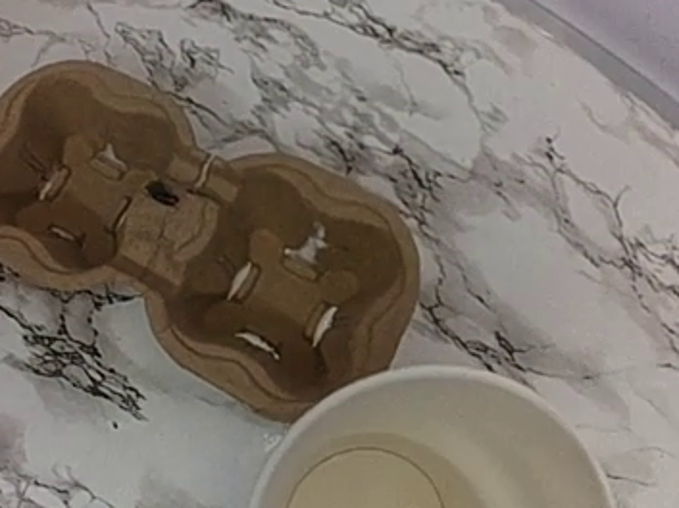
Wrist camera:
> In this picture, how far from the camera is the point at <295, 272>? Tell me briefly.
Roughly 31.5 cm from the viewpoint.
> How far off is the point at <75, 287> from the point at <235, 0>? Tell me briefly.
Around 20.2 cm, point to point.
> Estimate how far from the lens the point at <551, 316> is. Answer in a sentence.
That's 33.1 cm.
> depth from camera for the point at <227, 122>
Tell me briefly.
Close to 34.1 cm.
